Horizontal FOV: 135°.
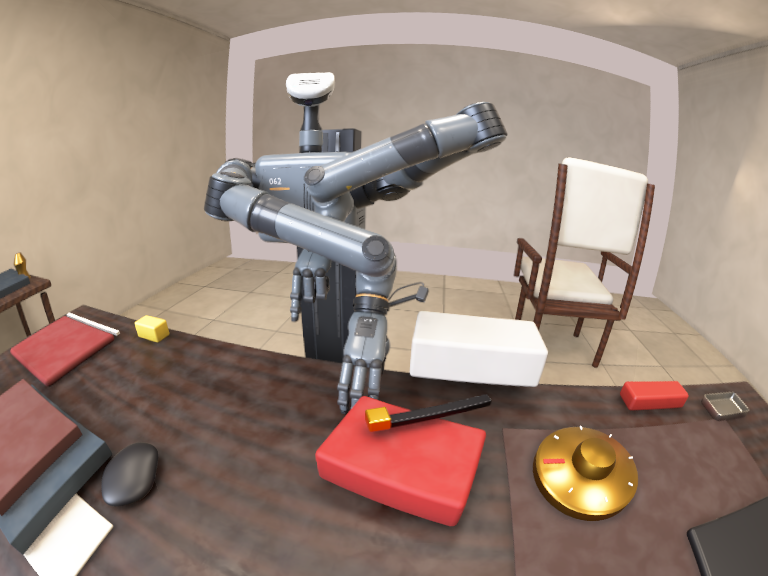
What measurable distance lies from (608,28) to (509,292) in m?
3.152

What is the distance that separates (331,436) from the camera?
40.3 cm

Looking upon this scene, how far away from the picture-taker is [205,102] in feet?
9.913

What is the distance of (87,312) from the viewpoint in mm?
777

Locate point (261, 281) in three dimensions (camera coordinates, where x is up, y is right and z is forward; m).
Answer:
(0.068, -1.272, 3.226)

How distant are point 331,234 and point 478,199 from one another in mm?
4378

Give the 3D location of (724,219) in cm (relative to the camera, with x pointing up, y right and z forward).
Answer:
(67.6, 336.0, 189.9)

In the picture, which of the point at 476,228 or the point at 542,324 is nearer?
the point at 542,324

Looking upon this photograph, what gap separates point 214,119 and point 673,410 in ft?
14.886

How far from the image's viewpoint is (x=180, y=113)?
2.688 m

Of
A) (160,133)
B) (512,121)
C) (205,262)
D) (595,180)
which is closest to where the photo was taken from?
(595,180)

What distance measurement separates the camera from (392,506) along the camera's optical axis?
0.351 m

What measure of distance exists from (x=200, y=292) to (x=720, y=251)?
5.268 metres

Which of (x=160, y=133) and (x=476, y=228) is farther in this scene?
(x=476, y=228)

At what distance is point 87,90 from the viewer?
4.931 ft

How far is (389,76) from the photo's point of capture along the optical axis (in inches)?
158.47

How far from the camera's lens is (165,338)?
698 mm

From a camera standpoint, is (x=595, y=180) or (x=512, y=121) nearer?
(x=595, y=180)

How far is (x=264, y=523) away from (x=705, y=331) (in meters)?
3.907

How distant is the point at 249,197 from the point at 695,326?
4.033m

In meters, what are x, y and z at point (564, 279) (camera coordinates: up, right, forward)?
(0.059, 1.245, 2.016)

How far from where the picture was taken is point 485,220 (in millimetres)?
4558

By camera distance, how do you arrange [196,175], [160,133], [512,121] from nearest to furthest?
1. [160,133]
2. [196,175]
3. [512,121]
